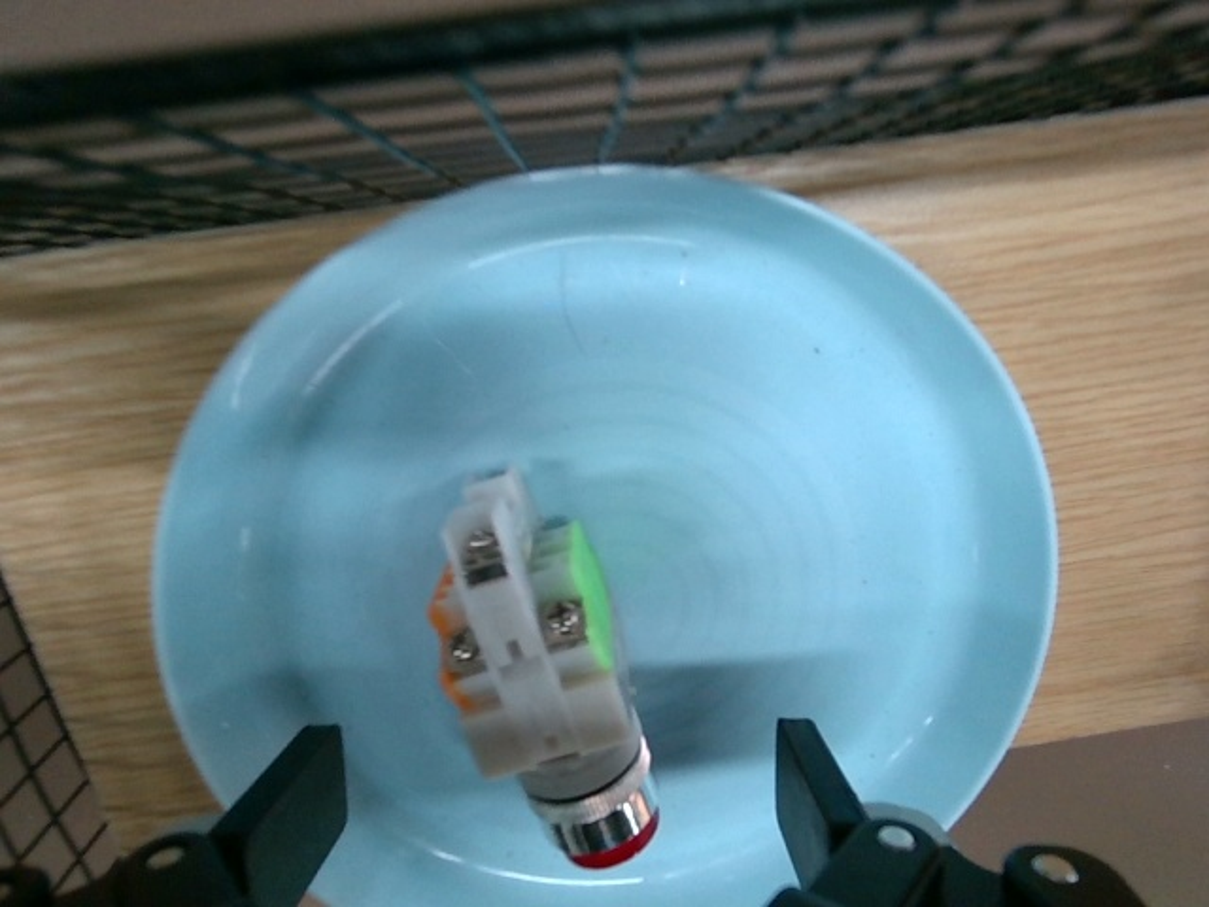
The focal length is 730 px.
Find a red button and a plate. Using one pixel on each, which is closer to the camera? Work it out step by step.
Red button: pixel (539, 662), depth ~ 13.0 cm
Plate: pixel (813, 454), depth ~ 16.2 cm
Comparison: 13.0 < 16.2
Closer to the camera: red button
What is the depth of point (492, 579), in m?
0.127
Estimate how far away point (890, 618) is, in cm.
17.5
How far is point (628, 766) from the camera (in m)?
0.145
